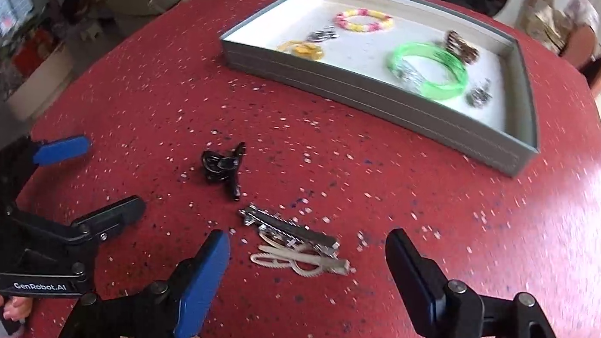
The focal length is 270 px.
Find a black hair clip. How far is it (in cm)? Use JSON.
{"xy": [223, 167], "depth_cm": 16.5}
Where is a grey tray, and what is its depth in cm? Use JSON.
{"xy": [357, 96], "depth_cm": 19.7}
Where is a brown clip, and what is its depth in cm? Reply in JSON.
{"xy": [462, 46], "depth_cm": 24.2}
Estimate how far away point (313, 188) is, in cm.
17.1
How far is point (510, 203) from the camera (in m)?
0.152
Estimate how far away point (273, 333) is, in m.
0.122
